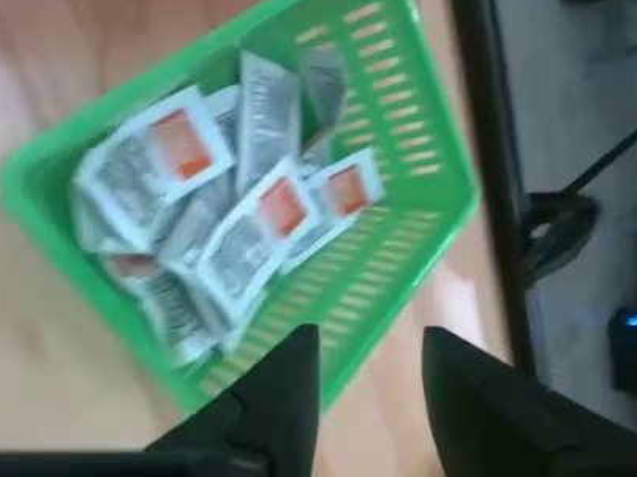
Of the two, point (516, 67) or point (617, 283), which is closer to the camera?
point (516, 67)

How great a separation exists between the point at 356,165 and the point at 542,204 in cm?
21.0

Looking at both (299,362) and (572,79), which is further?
(572,79)

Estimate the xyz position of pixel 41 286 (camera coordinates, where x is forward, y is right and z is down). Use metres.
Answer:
(0.162, -0.087, 0.015)

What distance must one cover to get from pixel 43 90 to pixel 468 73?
0.239 m

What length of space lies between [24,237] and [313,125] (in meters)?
0.124

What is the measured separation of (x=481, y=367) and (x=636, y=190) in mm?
3719

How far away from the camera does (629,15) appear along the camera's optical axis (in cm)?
266.5

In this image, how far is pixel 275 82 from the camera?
211mm

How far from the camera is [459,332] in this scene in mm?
326

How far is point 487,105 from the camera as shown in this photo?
1.034 feet

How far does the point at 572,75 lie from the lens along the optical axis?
2536 mm

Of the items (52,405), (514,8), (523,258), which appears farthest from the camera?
(514,8)

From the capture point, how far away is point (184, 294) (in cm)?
18.2

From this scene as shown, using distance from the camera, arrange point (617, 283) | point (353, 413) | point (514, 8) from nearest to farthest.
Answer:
point (353, 413), point (514, 8), point (617, 283)

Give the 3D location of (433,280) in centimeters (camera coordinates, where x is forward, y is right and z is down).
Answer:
(30.6, 6.9, 2.5)

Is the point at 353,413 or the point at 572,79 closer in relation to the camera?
the point at 353,413

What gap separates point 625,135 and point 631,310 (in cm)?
106.4

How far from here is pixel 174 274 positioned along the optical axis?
0.176 m

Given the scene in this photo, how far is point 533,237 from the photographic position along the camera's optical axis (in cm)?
36.3

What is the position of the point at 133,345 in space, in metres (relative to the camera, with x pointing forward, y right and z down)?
(0.150, -0.054, 0.031)

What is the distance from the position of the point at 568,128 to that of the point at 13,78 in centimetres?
274.8

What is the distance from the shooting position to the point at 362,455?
0.268 meters
